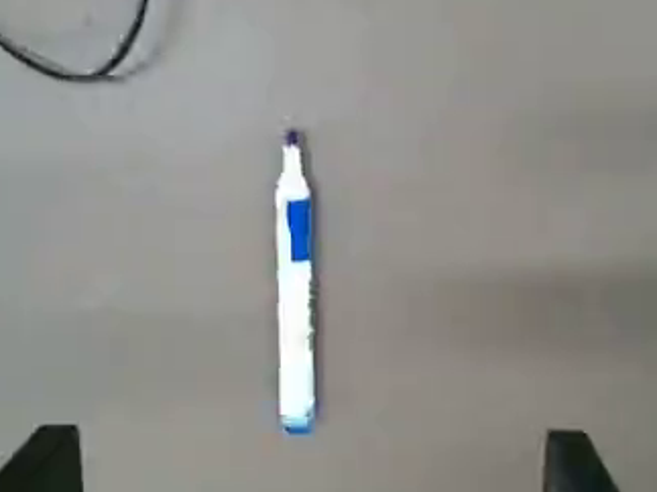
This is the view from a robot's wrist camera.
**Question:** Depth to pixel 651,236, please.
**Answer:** 33.1 cm

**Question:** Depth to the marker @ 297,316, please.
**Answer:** 36.0 cm

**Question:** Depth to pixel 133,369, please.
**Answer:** 38.6 cm

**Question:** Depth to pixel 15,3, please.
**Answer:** 36.4 cm

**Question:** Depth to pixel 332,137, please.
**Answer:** 34.9 cm

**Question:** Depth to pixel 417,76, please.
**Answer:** 33.7 cm

